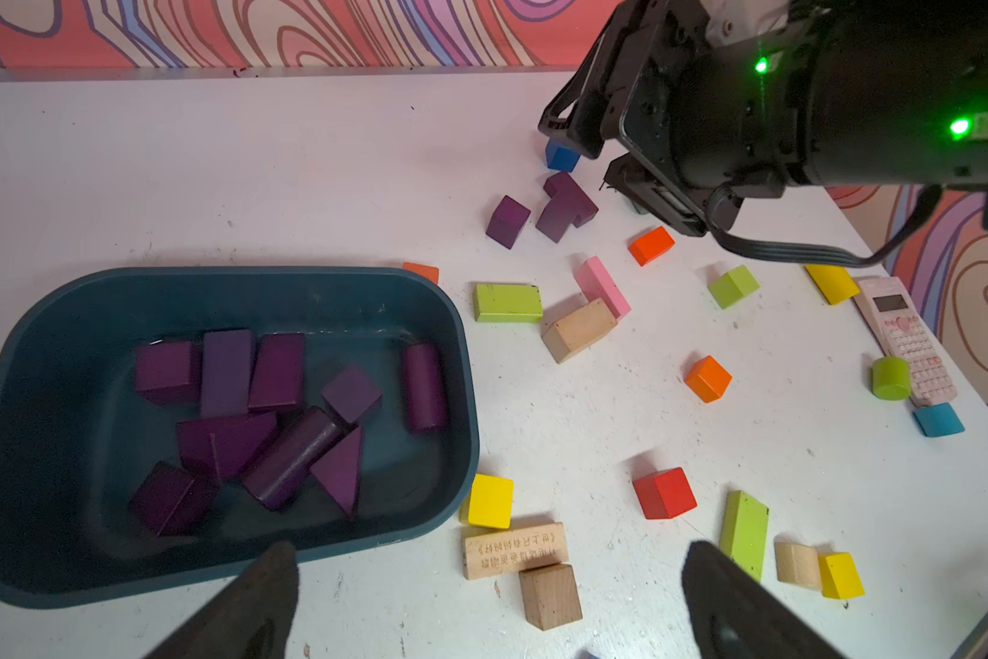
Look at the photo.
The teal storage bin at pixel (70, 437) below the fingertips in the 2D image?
No.
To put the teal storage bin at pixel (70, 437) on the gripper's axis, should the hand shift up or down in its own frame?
To aim directly at the teal storage bin at pixel (70, 437), the end effector must shift, in its own frame, down.
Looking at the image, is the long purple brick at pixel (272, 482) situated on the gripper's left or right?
Hmm, left.
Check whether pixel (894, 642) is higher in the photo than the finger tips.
No.
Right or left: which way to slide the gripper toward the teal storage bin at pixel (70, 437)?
Left.
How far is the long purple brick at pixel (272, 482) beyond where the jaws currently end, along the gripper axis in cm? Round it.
The long purple brick at pixel (272, 482): 12 cm.
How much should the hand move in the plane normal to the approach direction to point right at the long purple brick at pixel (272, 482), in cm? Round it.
The gripper should go 13 cm left and 9 cm down.
